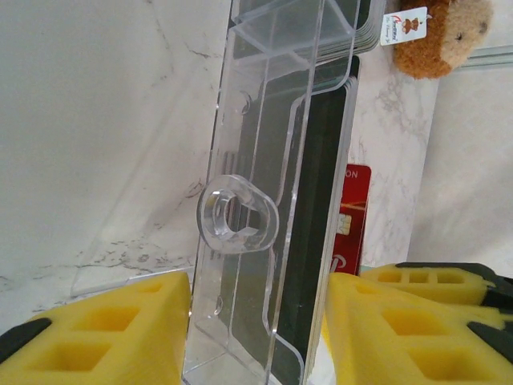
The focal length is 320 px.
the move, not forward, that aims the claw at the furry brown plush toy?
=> right 22.5 cm; up 6.4 cm
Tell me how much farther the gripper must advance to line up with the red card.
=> 2.7 cm
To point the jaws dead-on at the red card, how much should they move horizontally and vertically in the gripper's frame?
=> right 3.3 cm; up 2.3 cm
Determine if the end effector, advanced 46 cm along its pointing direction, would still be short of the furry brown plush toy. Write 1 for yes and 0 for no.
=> 0
